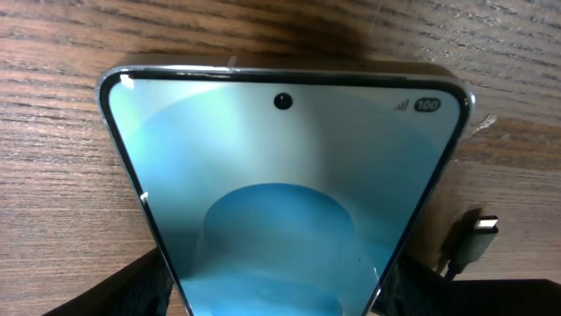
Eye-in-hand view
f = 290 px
**Question:** Compute the x-y correction (end-effector frame, no approach) needed to point the gripper at the phone located at (285, 154).
**Answer:** 0.002 meters right, 0.047 meters up.

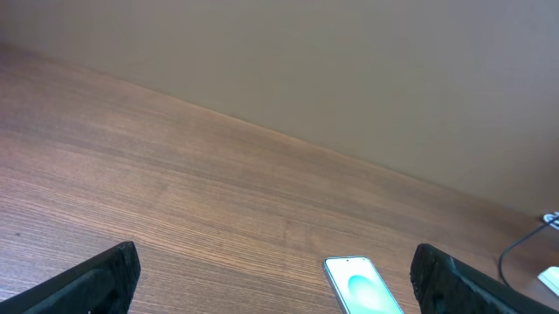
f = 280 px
**Question:** Compute the x-y correction (end-effector frame, no approach) needed to point the gripper at the phone located at (363, 295).
**Answer:** 0.094 meters right, 0.204 meters down.

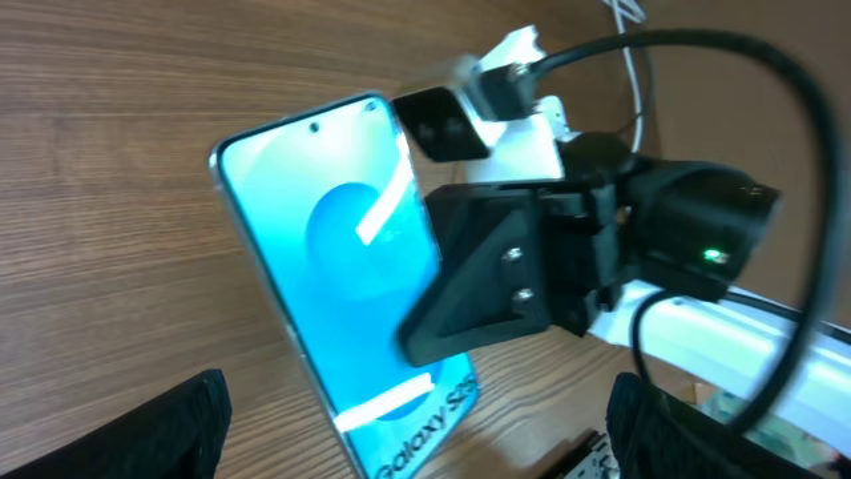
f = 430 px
**Question:** Compute the x-y correction (end-effector frame, no approach) needed to point the gripper at the phone located at (314, 172).
**Answer:** 0.036 meters left, 0.029 meters up.

